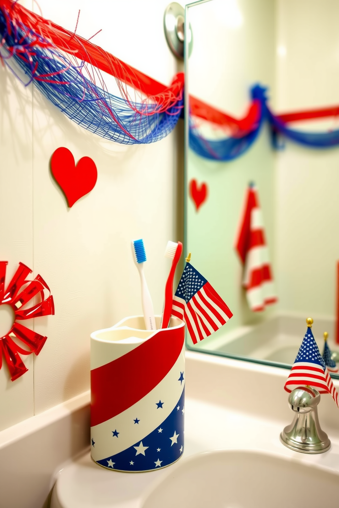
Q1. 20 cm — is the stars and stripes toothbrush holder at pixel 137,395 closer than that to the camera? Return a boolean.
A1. false

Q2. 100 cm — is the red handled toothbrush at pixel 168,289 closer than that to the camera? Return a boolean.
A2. true

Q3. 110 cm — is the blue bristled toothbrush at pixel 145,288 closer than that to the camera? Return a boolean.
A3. true

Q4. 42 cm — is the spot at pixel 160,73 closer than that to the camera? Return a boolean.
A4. false

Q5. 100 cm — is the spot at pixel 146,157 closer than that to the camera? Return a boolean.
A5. true

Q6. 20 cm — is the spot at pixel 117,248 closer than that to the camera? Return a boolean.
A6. false

